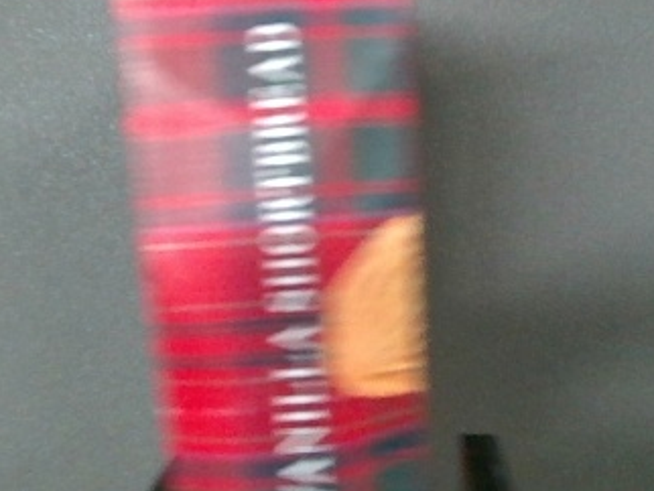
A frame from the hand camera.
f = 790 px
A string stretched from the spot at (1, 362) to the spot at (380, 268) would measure 15 cm.
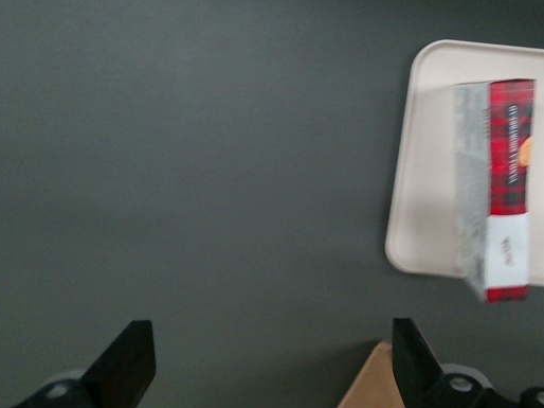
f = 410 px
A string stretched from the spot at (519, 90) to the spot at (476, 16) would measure 15 cm.
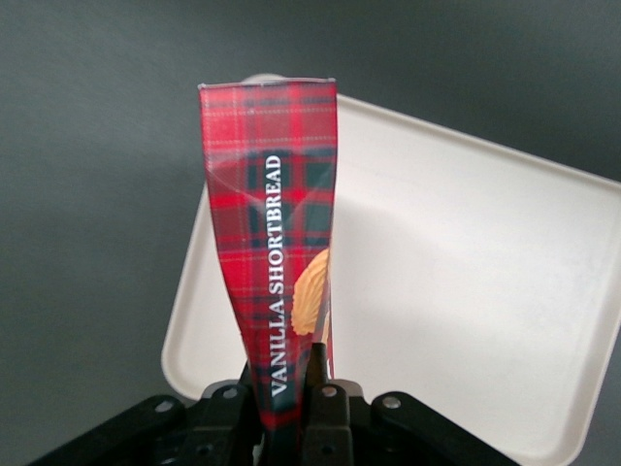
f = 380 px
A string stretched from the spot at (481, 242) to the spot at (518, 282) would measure 5 cm.
